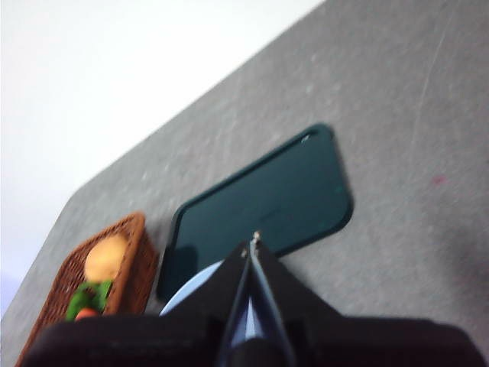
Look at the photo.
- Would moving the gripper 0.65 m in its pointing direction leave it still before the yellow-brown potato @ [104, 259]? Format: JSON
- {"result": false}
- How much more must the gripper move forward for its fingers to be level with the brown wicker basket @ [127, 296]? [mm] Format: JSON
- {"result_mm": 221}
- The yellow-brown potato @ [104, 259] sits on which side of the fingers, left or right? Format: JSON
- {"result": "left"}
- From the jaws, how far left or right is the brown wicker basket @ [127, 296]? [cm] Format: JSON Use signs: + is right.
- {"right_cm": -14.2}
